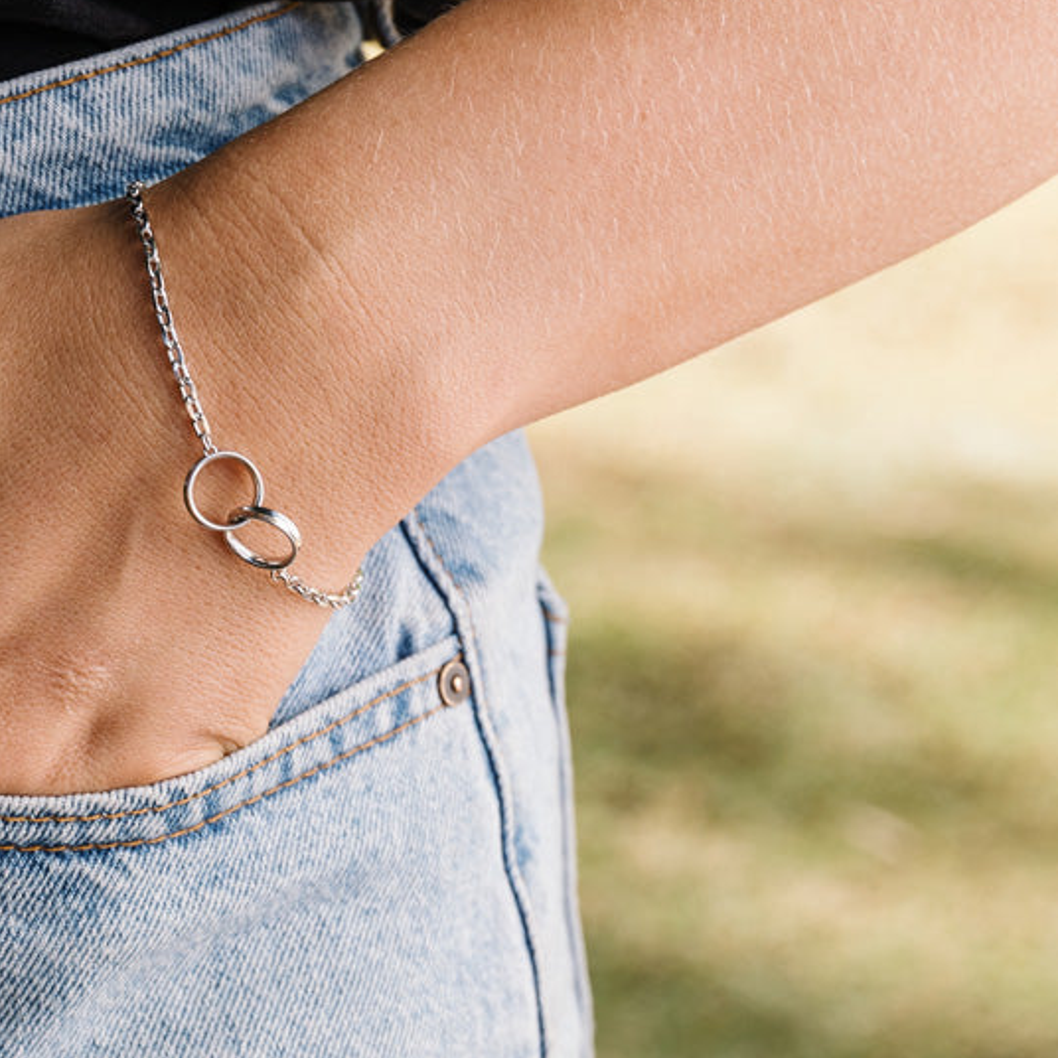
[request] Less than 23 centimetres from the camera: is that where the silver bracelet is?
[reply] No
[request] depth from camera for the point at (727,233)
In centimeters, please.
[reply] 56
[request] The silver bracelet at (218,453) from the point at (727,233), distance (centimeters)?
[reply] 8
[request] So how far away from us is the point at (16,399) in this picture (centimeters)?
[reply] 56
[request] What's the camera depth reading for the point at (20,946) (centimeters)?
[reply] 56
[request] Judging from the image, how far is the point at (16,399) from the point at (20,946) (centimeters)?
[reply] 8
[request] Distance of the point at (304,774) from camera < 40 centimetres?
[reply] No
